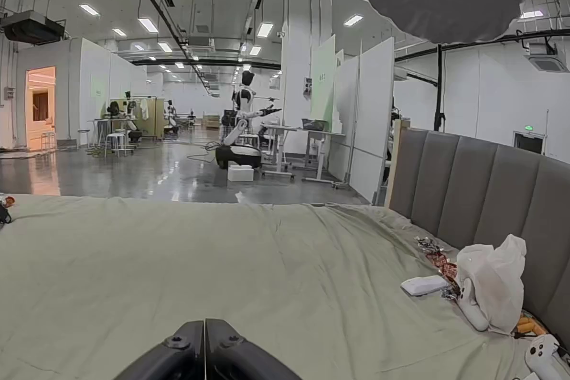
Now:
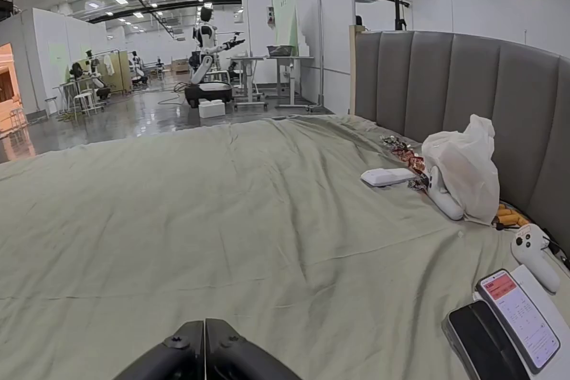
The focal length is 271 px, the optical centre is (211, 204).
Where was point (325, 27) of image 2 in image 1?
[360, 106]
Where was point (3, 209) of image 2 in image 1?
[35, 254]
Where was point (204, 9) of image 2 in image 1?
[245, 72]
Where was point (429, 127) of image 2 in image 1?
[462, 232]
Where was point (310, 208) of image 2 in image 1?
[357, 316]
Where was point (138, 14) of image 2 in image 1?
[179, 64]
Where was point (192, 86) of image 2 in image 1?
[224, 147]
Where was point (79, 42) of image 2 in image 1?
[119, 81]
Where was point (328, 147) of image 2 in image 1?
[368, 247]
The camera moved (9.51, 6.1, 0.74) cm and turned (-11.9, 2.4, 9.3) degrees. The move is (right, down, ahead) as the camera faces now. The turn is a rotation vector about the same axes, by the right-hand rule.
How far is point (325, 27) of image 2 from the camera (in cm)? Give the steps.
Match in image 1: (360, 106)
Lens distortion: too large to triangulate
Estimated depth ≈ 257.2 cm
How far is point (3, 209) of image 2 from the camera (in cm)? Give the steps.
Match in image 1: (35, 254)
Lens distortion: too large to triangulate
Estimated depth ≈ 56.2 cm
